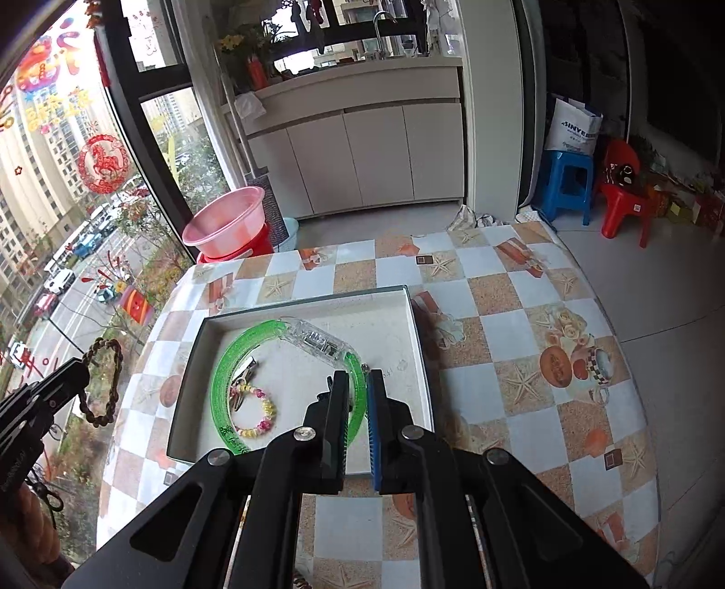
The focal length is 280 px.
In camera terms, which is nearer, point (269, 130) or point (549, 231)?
point (549, 231)

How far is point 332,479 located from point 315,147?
145.7 centimetres

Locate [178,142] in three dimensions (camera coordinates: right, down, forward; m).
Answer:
(-0.857, -0.809, 0.972)

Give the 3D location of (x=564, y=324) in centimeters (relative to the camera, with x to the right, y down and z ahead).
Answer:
(26.0, 1.9, 27.5)

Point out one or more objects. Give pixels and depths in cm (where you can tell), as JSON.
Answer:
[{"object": "pastel bead bracelet", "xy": [263, 415]}, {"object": "coil hair tie", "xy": [299, 582]}, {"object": "checked tablecloth", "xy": [521, 385], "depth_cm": 25.0}, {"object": "green plastic bangle", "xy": [224, 376]}, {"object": "tray", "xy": [419, 363], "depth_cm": 27.0}]

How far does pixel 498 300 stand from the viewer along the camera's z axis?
328 mm

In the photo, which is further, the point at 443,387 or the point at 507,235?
the point at 507,235

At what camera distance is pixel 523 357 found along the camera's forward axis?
27.1 cm

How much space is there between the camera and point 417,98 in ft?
3.254

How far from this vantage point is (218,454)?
65mm

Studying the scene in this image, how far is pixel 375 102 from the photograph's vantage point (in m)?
1.025

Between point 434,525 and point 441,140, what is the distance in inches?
57.94

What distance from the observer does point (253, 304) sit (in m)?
0.416

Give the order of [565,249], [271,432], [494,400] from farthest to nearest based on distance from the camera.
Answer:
[565,249]
[271,432]
[494,400]

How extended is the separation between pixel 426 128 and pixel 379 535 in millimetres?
1451

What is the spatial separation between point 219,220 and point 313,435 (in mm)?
1302

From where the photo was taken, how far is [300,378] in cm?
31.1

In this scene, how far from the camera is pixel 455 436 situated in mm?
237
